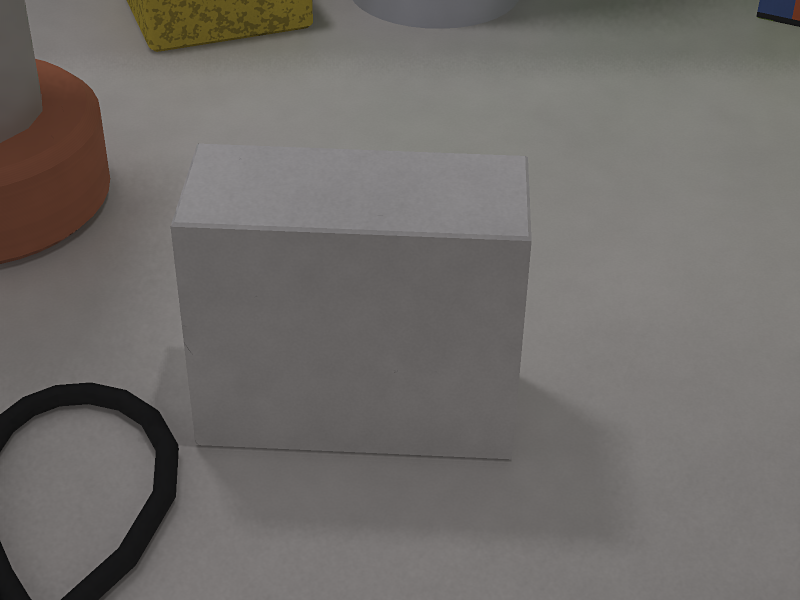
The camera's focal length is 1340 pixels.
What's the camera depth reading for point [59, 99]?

445mm

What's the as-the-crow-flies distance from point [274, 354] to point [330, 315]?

20mm

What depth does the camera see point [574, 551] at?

340mm

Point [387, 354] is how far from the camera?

343mm

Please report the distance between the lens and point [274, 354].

345mm

